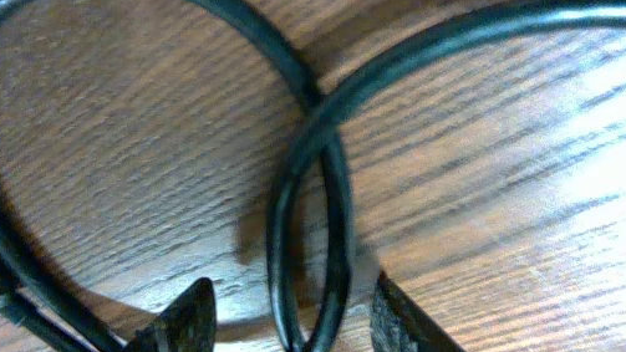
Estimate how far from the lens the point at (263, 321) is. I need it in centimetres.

~11.0 cm

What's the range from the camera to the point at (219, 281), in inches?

~4.2 in

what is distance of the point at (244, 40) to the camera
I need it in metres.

~0.080 m

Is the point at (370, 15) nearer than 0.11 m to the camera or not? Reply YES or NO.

YES

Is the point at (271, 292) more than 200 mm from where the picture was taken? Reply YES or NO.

NO

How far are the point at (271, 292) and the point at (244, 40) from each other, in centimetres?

~6.0 cm

